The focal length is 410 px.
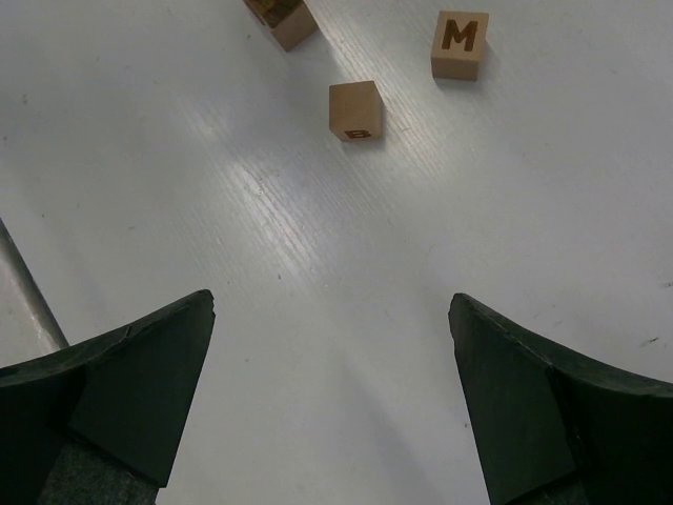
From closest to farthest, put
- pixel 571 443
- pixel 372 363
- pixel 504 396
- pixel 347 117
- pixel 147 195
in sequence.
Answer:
1. pixel 571 443
2. pixel 504 396
3. pixel 347 117
4. pixel 372 363
5. pixel 147 195

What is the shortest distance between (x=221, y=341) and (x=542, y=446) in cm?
27.3

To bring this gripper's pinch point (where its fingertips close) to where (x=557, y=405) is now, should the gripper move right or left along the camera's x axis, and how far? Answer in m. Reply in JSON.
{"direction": "right", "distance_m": 0.043}

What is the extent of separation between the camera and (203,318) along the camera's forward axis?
0.141 metres

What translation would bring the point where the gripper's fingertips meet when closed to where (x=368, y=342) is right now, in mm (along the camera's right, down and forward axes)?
(21, 45, 137)

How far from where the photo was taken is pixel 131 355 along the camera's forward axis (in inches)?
3.74

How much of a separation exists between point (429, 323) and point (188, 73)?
0.266 meters

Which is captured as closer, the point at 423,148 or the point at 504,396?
the point at 504,396

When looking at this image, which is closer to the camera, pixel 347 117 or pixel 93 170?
pixel 347 117

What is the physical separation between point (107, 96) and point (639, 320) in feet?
1.395

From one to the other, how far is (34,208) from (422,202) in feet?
1.109

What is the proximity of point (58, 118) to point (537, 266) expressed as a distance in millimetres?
405

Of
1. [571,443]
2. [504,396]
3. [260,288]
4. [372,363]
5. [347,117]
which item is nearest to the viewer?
[571,443]

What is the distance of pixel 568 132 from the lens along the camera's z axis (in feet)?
0.843

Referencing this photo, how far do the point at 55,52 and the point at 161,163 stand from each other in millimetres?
152

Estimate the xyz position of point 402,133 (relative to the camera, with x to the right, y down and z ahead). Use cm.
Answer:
(3.9, -8.0, 28.3)

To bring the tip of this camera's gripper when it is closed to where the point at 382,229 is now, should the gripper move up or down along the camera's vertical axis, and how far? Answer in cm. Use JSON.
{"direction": "up", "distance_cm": 3.2}

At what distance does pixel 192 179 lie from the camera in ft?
1.058

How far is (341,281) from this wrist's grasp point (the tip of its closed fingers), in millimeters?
143

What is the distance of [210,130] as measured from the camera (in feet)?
1.047

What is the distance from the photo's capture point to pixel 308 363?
0.975 ft

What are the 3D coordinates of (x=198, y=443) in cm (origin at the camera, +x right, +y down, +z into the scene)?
(-11.4, 15.0, 31.9)

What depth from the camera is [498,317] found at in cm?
11.5

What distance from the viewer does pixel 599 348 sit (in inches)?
9.88

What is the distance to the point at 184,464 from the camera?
1.055 ft

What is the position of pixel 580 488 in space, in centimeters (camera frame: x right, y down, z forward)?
(4.0, 4.1, 7.0)

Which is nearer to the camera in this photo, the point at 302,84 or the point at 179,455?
the point at 302,84
